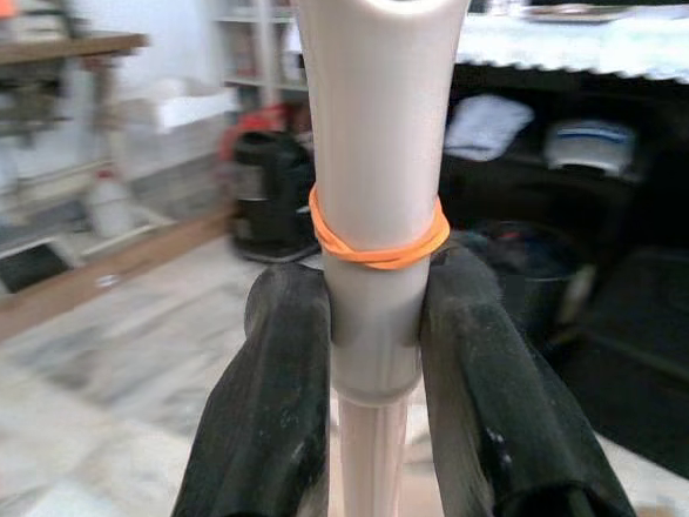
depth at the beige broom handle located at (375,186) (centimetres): 7.3
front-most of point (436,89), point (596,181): point (436,89)
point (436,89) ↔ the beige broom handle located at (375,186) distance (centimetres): 1.6
